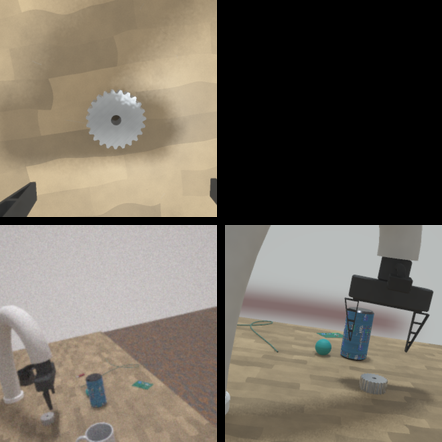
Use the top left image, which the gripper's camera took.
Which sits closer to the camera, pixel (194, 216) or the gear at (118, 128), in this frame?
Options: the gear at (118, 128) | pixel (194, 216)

the gear at (118, 128)

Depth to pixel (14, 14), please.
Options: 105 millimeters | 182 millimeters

182 millimeters

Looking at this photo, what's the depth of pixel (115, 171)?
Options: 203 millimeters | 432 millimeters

203 millimeters

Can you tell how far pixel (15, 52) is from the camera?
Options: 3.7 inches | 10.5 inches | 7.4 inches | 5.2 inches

7.4 inches

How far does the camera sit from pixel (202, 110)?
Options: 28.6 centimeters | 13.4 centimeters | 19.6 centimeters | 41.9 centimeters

19.6 centimeters

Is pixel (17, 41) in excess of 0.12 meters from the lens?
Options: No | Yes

Yes

